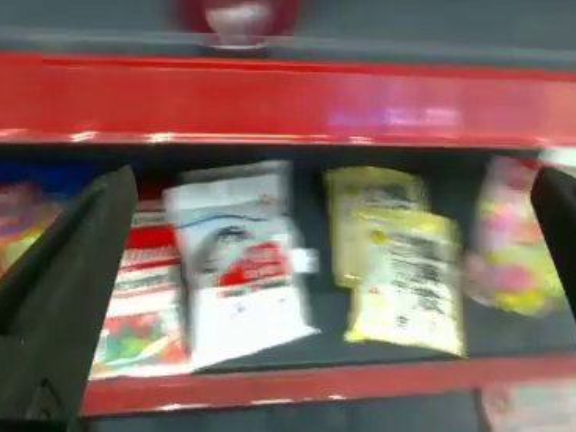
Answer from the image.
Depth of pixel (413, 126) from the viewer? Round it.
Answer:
0.26m or so.
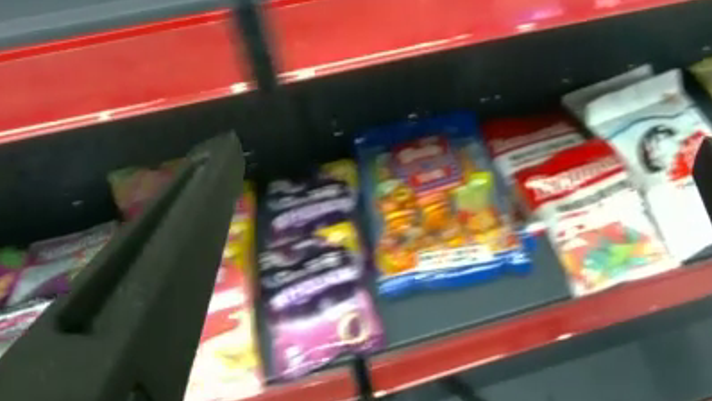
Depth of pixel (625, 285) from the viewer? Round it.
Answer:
0.61m or so.
